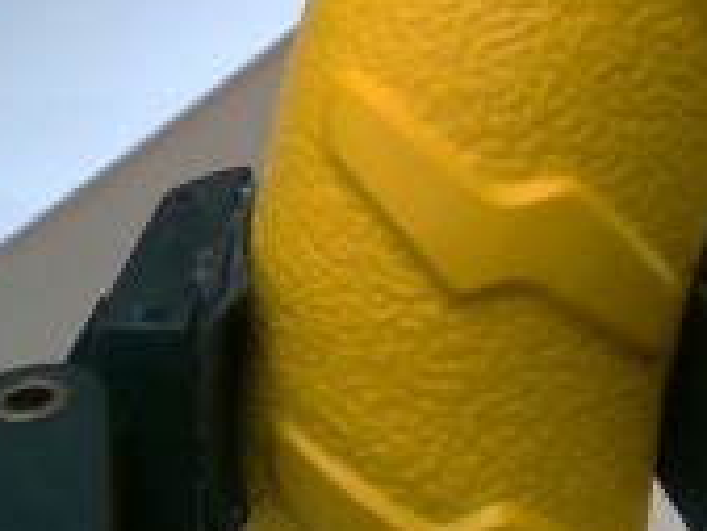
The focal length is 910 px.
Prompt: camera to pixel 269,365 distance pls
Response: Approximately 75 mm.

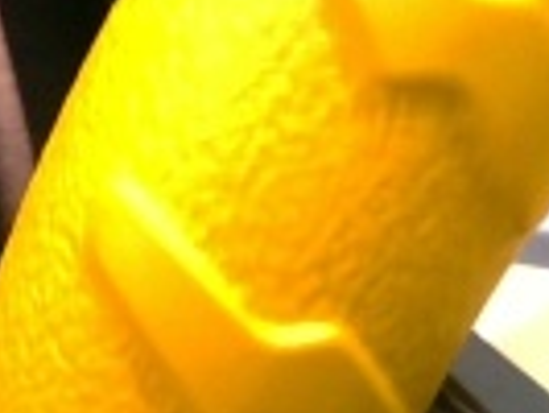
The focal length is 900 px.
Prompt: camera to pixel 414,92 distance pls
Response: Approximately 66 mm.

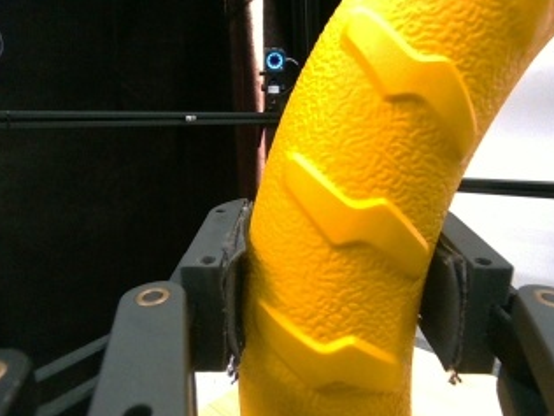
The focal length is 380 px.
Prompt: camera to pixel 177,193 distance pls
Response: Approximately 1218 mm.

